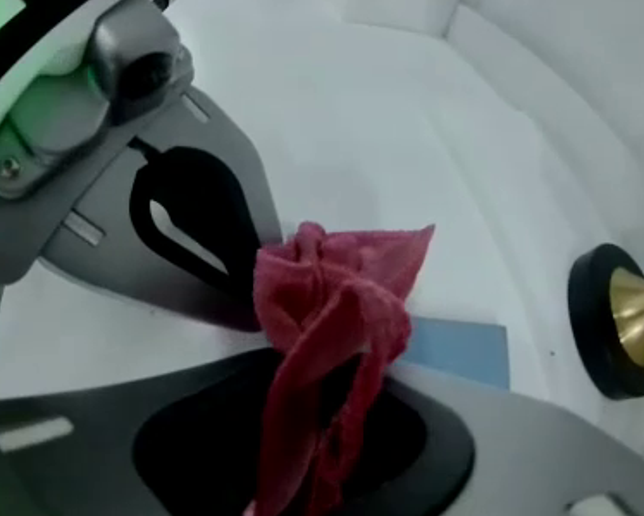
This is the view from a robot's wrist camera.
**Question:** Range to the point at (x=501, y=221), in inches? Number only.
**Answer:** 7.3

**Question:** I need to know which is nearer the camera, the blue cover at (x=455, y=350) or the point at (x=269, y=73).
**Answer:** blue cover at (x=455, y=350)

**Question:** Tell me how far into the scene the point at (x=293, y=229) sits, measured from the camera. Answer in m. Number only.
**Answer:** 0.168

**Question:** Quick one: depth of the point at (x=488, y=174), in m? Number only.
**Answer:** 0.209

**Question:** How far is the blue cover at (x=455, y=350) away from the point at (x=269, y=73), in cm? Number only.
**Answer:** 31.6

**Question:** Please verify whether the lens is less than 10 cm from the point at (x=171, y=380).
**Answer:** Yes.

